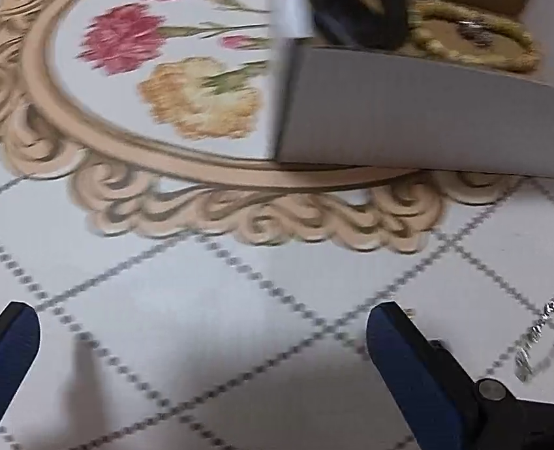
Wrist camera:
**Question:** Which is nearer in depth, point (36, 4) or the white patterned table @ (171, 371)?
**Answer:** the white patterned table @ (171, 371)

**Question:** Estimate, in the real 3D scene, the distance from point (113, 324) to the open cardboard box @ (446, 109).
**Answer:** 13.9 cm

**Question:** Determine the distance from point (337, 62) to the white patterned table @ (171, 371).
**Answer:** 11.5 cm

**Question:** Depth-wise, which is further back, point (231, 181) or the open cardboard box @ (446, 109)?
**Answer:** point (231, 181)

